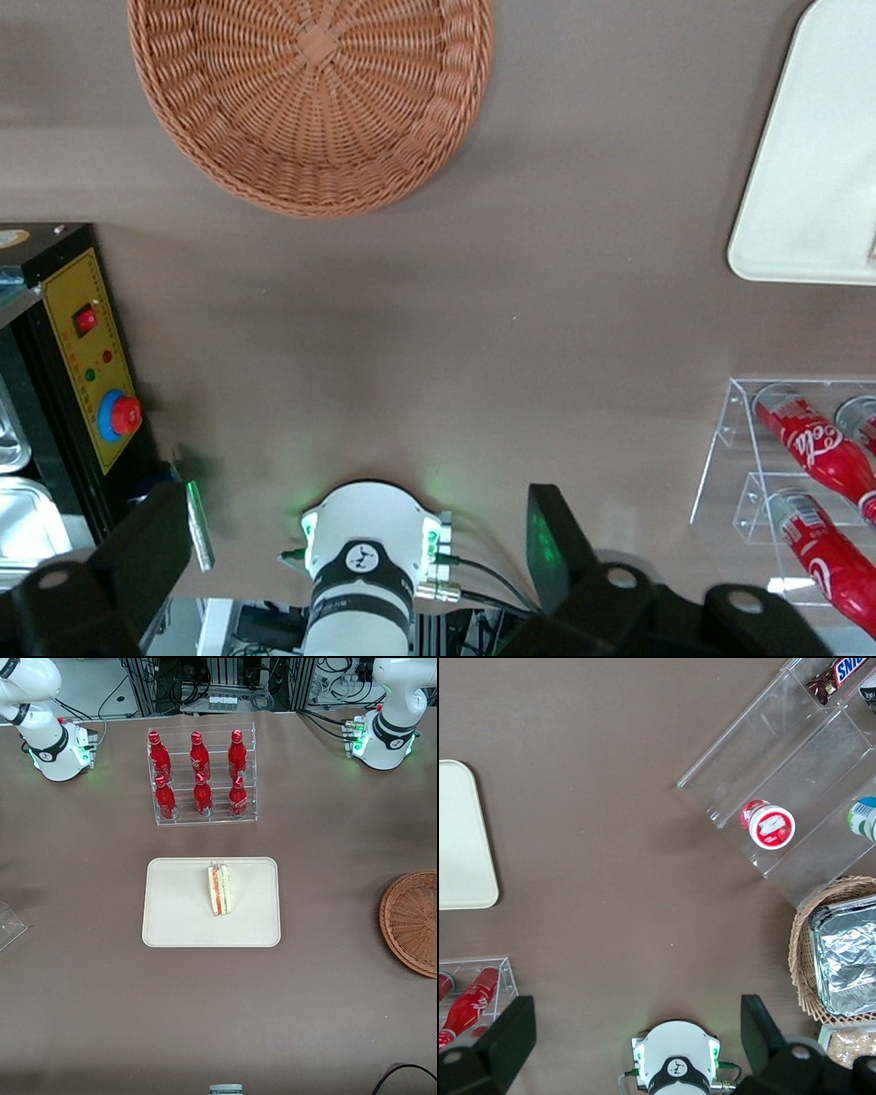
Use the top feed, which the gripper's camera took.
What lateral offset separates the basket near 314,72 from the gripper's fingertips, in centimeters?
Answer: About 6.7 cm left.
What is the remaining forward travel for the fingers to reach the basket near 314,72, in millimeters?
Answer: Approx. 386 mm.
